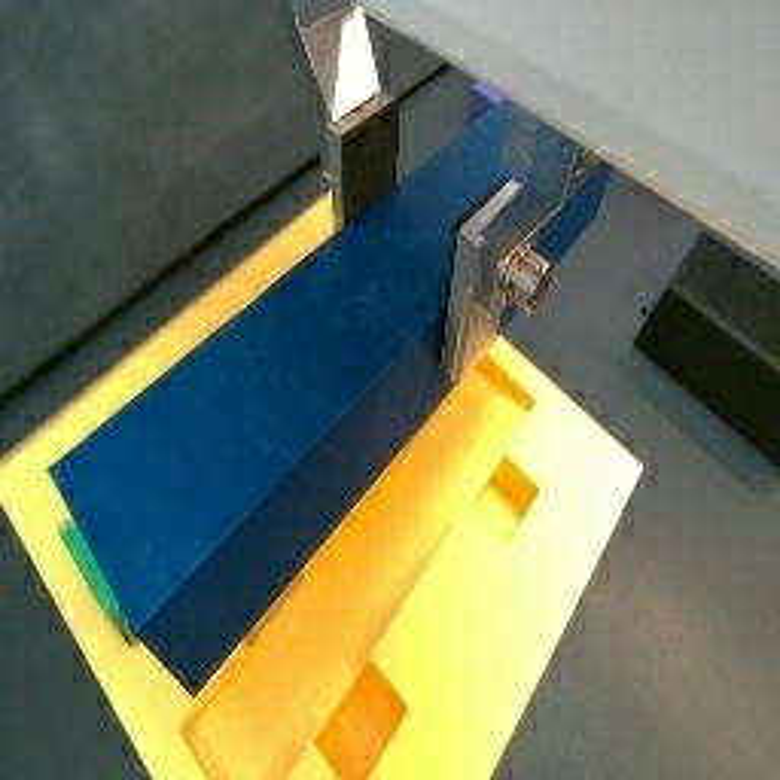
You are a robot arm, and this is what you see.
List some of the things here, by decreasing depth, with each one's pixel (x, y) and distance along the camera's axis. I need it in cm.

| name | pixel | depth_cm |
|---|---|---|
| purple block | [485, 99] | 43.6 |
| black block | [714, 327] | 30.7 |
| yellow plastic tray | [418, 635] | 20.4 |
| green block | [74, 540] | 18.4 |

